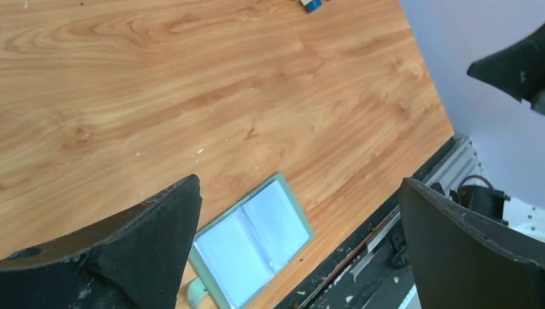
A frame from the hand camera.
does pixel [322, 189] exceed 30 cm in distance from the camera
Answer yes or no. -> Yes.
How do pixel [486, 174] and pixel [100, 295] compare, which is closer to the camera? Reply in plain English. -> Between pixel [486, 174] and pixel [100, 295], the one closer to the camera is pixel [100, 295].
am i right that pixel [161, 296] is further from camera than pixel [124, 4]
Answer yes or no. -> No.
Checking: how far is pixel [530, 194] from my camera right now? (Unit: centimetres) Reply in plain English. -> Along the camera's viewing axis, pixel [530, 194] is 78.9 cm out.
